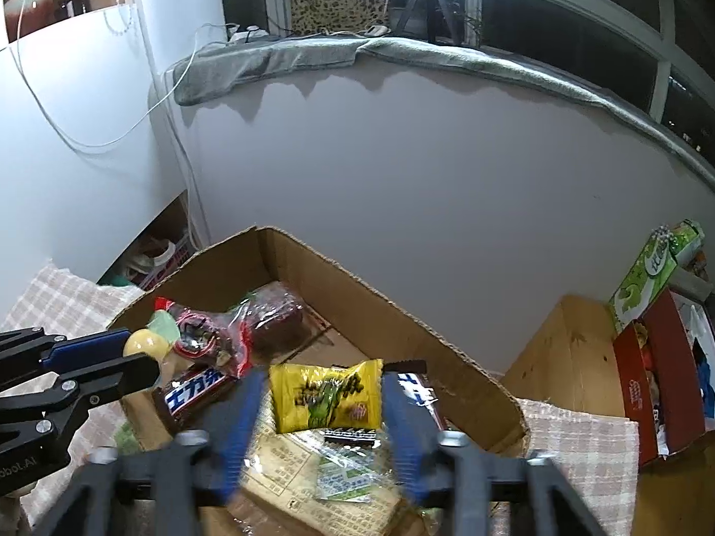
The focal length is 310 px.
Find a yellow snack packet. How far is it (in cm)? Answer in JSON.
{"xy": [309, 396], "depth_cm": 11.5}
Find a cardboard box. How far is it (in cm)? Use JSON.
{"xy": [377, 334], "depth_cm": 21.7}
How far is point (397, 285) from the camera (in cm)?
72.9
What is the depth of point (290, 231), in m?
0.72
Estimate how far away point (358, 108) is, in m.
0.46
